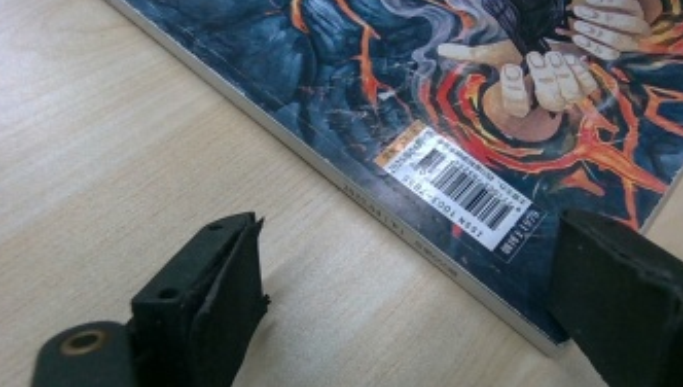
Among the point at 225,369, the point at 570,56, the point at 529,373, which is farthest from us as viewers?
the point at 570,56

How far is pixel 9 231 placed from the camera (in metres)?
0.122

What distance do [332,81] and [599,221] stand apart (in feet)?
0.279

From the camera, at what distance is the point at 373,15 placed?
153mm

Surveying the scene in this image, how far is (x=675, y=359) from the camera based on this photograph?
5.9 centimetres

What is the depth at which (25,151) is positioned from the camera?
135mm

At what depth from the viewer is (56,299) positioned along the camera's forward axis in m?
0.112

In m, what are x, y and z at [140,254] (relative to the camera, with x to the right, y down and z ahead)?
(-0.051, 0.016, 0.118)

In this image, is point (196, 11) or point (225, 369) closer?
point (225, 369)

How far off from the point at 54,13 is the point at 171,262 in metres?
0.140

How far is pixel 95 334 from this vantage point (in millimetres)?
64

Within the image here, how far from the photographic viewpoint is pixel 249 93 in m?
0.135

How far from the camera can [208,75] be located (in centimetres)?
14.3

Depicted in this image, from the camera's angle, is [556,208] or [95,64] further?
[95,64]

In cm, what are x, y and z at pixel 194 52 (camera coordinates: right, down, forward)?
(-4.6, -4.4, 14.4)

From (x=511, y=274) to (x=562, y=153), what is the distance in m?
0.042

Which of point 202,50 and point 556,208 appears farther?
point 202,50

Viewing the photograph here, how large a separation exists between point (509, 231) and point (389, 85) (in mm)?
57

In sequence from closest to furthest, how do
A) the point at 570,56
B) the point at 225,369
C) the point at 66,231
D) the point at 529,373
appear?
1. the point at 225,369
2. the point at 529,373
3. the point at 66,231
4. the point at 570,56

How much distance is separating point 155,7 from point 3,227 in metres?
0.083

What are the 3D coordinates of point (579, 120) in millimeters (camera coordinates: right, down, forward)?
(71, -22, 129)

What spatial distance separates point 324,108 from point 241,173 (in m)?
0.030

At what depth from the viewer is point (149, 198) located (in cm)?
12.6
